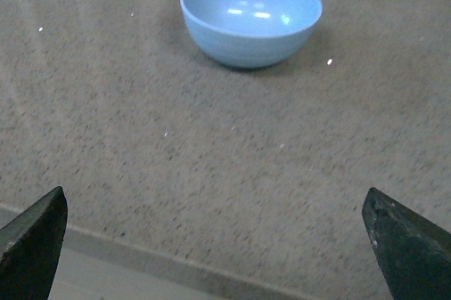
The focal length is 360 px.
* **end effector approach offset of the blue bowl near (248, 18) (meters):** 0.324
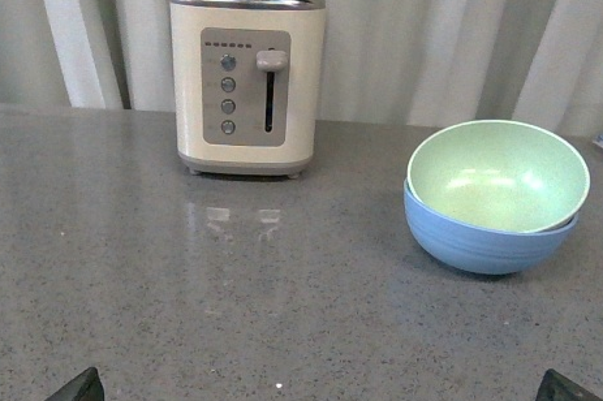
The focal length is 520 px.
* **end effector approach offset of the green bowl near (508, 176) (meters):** 0.354
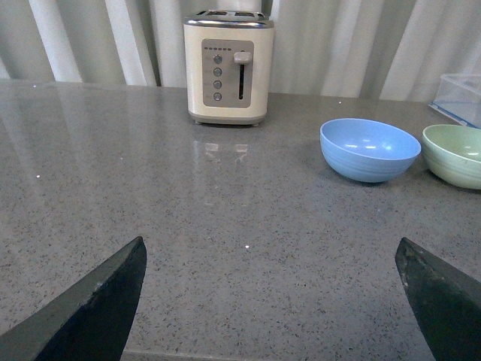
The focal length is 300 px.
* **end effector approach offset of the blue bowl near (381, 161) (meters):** 0.247
